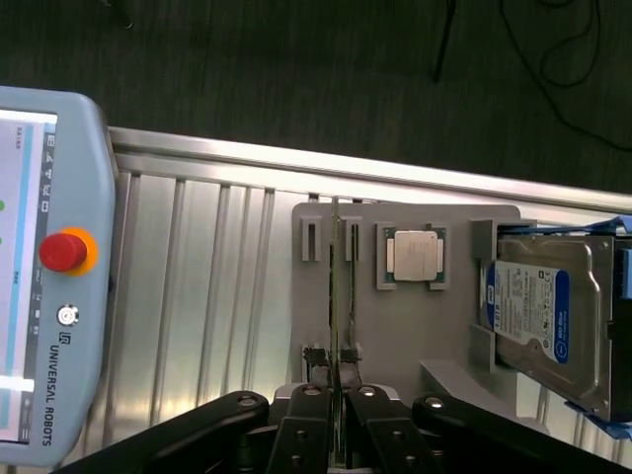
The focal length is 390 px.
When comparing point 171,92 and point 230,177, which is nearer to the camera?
point 230,177

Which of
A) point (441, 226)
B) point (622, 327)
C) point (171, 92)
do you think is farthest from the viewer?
point (171, 92)

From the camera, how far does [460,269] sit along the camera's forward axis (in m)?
0.349

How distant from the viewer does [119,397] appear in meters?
0.343

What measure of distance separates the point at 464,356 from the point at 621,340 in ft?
0.519

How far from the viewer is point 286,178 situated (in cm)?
35.0

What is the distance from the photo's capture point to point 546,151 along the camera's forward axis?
1231 millimetres

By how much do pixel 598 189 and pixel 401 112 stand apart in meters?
0.690

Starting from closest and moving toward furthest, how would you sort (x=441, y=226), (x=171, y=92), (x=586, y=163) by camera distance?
(x=441, y=226) → (x=171, y=92) → (x=586, y=163)

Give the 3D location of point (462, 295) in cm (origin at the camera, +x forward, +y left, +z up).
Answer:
(35.0, -13.3, -4.9)

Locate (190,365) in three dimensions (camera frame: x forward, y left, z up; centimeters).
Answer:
(34.7, 11.2, -11.1)

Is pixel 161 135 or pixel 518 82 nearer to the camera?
pixel 161 135

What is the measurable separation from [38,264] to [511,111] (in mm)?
1319

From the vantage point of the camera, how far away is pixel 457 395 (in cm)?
27.4

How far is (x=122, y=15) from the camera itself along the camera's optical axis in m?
1.132

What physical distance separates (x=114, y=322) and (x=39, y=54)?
3.901ft

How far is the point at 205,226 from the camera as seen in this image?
347 mm

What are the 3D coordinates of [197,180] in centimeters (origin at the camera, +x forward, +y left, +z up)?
(34.7, 10.5, 5.5)

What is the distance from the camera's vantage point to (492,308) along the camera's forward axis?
0.322 m

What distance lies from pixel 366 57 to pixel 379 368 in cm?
109.2

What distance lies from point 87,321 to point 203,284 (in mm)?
94

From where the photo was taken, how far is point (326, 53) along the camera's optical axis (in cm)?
118.6

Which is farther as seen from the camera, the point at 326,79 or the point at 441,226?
the point at 326,79
